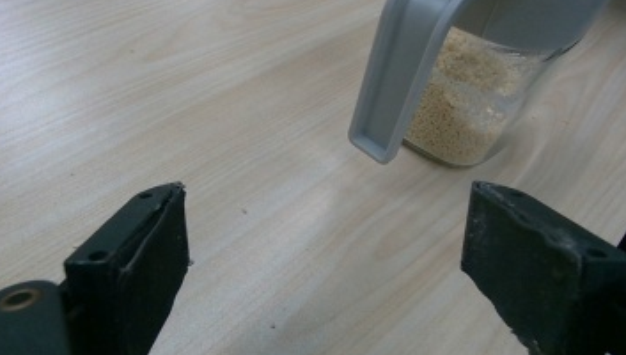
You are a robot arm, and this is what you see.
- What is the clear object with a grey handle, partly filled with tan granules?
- A jar with a handle
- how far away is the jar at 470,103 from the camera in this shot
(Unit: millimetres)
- 164 millimetres.
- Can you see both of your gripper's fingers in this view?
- Yes, both are visible
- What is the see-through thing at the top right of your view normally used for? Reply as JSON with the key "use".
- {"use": "storing and pouring dry seasoning or similar granules"}
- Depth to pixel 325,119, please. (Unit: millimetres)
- 206 millimetres.
